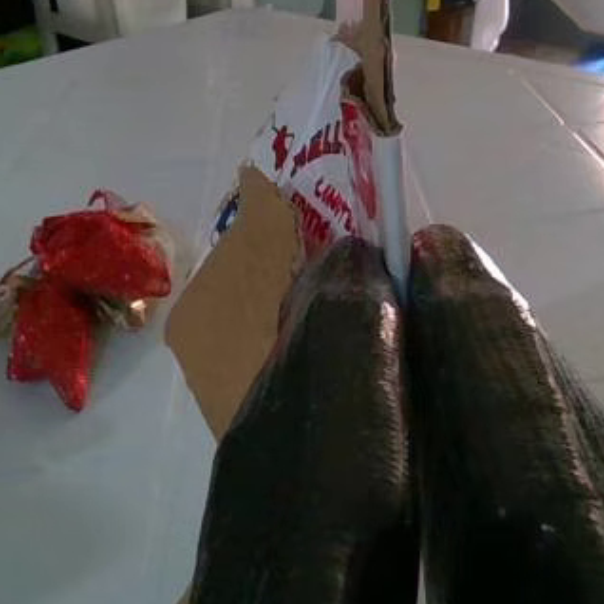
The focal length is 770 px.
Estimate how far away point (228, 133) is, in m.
0.48
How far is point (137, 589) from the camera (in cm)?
20.0
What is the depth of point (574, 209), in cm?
40.1
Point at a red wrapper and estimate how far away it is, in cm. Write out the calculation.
Position in the image: (54, 320)
Edges: (14, 337), (91, 349)
Apparent span = sqrt((91 - 14)^2 + (349 - 337)^2) = 78 px
Actual span ≈ 2.5 cm
Depth = focal length * actual span / apparent span = 770 * 2.5 / 78 = 24.7 cm
